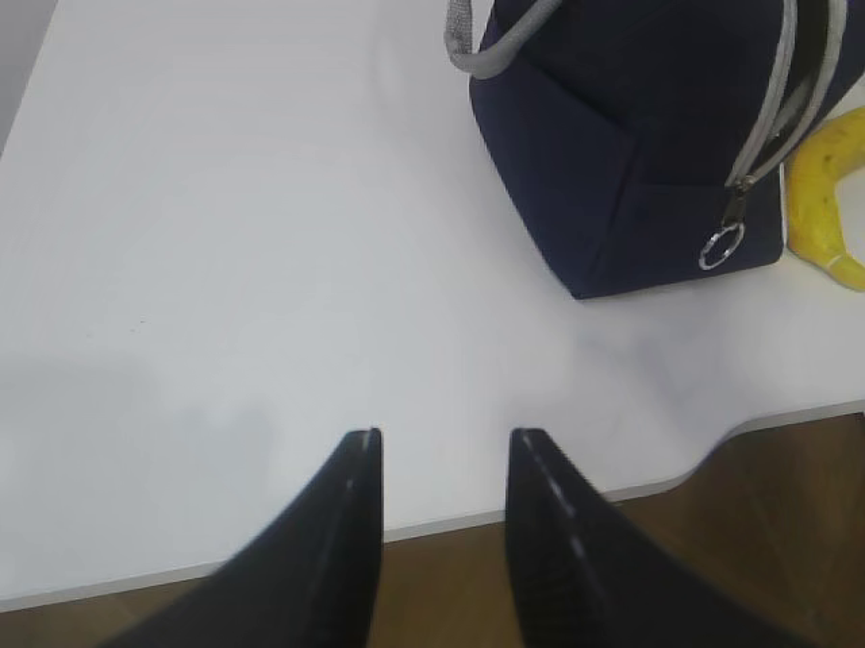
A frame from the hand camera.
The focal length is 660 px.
To lose sight of the zipper seen at (746,172) as quickly as possible by panning, which way should the camera go, right or left? -> left
If this image were projected onto a thin translucent screen, which side of the grey strap seen at (484,64) would the zipper seen at (746,172) seem to be on, right or left, to someone standing behind the screen? -> left
